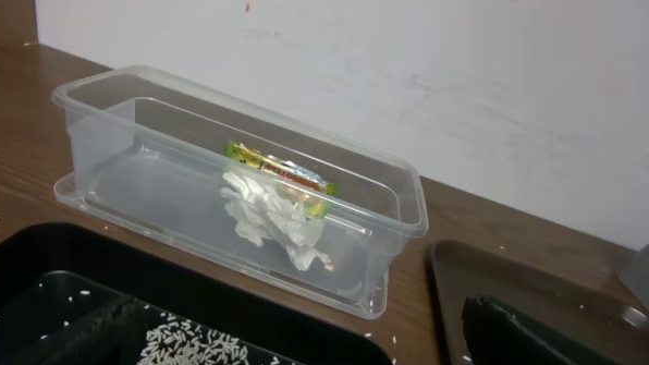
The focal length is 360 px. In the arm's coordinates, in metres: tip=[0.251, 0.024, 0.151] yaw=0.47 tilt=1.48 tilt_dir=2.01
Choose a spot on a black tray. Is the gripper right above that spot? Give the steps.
Black tray: at (57, 256)
Where the gripper would land: below the image
Offset right in the image ≈ -0.142 m
Offset up in the image ≈ 0.129 m
Image right, in the arm's axes = (cos(yaw), sin(yaw)) = (cos(0.47), sin(0.47)) = (0.892, 0.453)
Image up, in the arm's axes = (-sin(yaw), cos(yaw)) = (-0.453, 0.892)
Move = offset right × image right + offset up × image up = -0.142 × (0.892, 0.453) + 0.129 × (-0.453, 0.892) = (-0.185, 0.051) m
New position = tip + move = (0.251, 0.024) + (-0.185, 0.051) = (0.066, 0.075) m
Length of the move = √((-0.185)² + 0.051²) = 0.192 m
Lined up (within 0.02 m)? 0.192 ≥ 0.02, so no
